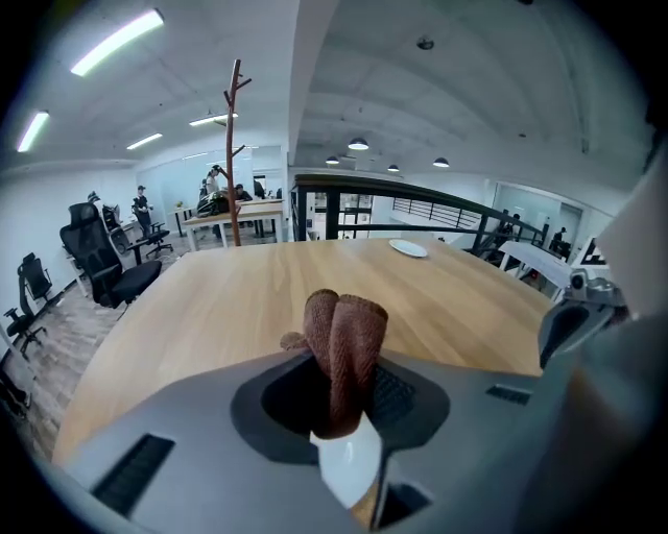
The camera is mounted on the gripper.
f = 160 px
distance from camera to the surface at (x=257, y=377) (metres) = 0.06
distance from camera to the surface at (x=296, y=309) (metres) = 0.27
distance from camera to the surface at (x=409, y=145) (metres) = 4.34
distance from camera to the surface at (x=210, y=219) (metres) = 1.21
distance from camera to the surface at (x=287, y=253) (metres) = 0.48
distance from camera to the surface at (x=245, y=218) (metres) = 1.29
